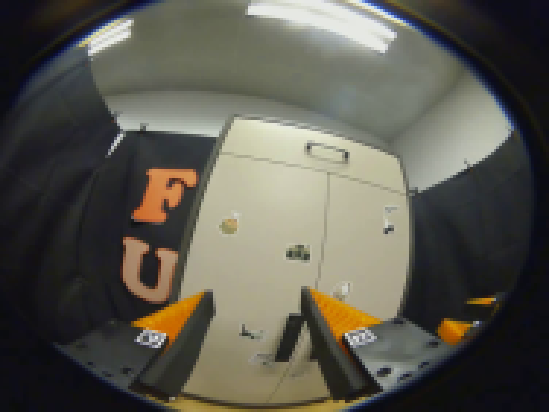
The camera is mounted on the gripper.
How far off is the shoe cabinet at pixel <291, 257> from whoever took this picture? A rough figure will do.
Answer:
About 32cm.
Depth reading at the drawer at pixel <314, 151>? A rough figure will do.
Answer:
About 43cm.
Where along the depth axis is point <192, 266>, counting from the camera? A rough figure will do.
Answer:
About 29cm.
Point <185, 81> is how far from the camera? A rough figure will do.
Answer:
About 154cm.
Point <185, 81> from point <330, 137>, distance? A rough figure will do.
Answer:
About 222cm.
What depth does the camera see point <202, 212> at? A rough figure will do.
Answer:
About 33cm.
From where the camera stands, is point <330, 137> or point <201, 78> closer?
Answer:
Point <330, 137>.
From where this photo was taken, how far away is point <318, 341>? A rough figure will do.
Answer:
About 8cm.
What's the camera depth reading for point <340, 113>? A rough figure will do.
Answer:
About 182cm.
